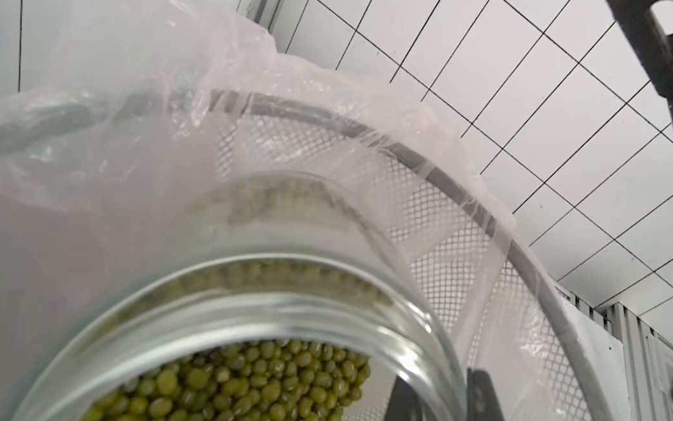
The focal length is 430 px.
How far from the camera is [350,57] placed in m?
0.640

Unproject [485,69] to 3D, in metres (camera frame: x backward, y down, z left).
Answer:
(-0.548, -0.181, -0.204)

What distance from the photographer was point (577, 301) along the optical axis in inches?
25.64

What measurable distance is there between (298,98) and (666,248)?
2.091ft

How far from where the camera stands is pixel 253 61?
17.5 cm

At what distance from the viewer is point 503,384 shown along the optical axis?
0.188 metres

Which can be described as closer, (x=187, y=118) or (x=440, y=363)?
(x=440, y=363)

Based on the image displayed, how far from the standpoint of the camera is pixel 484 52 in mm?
536

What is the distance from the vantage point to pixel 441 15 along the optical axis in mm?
537

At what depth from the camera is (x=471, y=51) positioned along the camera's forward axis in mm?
545

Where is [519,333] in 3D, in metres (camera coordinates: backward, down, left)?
(-0.190, 0.052, -0.083)

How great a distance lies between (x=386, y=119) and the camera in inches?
7.65

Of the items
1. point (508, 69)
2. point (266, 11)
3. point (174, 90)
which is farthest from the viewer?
point (266, 11)

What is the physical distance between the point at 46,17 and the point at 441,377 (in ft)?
1.423

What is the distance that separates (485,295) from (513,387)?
3.8 centimetres

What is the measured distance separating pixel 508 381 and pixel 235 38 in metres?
0.175

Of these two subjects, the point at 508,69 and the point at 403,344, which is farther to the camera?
the point at 508,69

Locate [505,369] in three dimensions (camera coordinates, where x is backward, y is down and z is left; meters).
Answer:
(-0.190, 0.065, -0.075)

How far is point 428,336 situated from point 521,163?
1.889ft

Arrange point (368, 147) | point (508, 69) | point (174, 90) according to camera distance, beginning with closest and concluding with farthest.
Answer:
point (174, 90)
point (368, 147)
point (508, 69)

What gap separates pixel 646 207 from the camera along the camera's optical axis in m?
0.543

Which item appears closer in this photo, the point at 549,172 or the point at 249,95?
the point at 249,95

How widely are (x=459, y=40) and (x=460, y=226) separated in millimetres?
420
